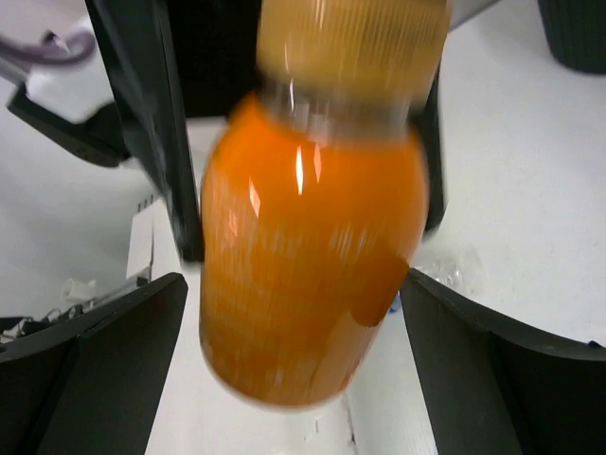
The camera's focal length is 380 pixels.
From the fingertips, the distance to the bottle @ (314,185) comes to 7 cm.
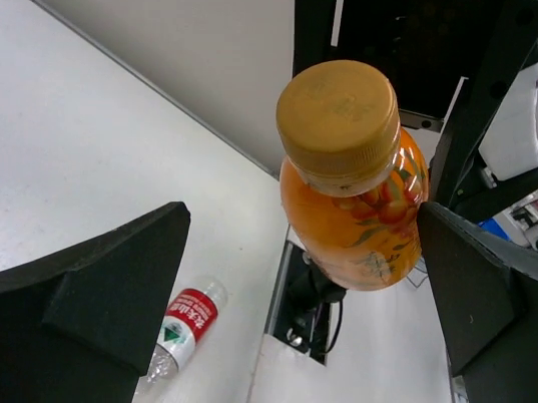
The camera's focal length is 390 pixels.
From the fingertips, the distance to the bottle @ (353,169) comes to 4 cm.
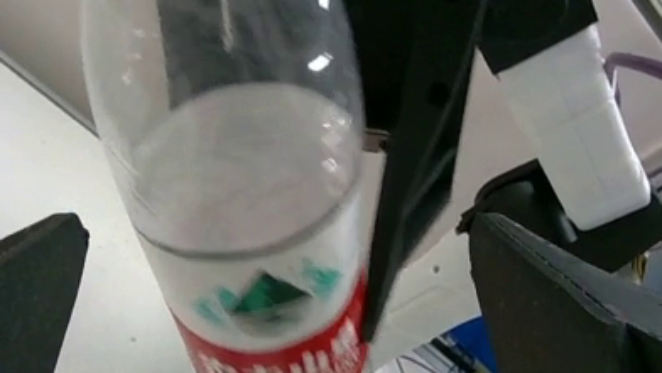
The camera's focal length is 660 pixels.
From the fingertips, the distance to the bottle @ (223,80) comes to 4 cm.
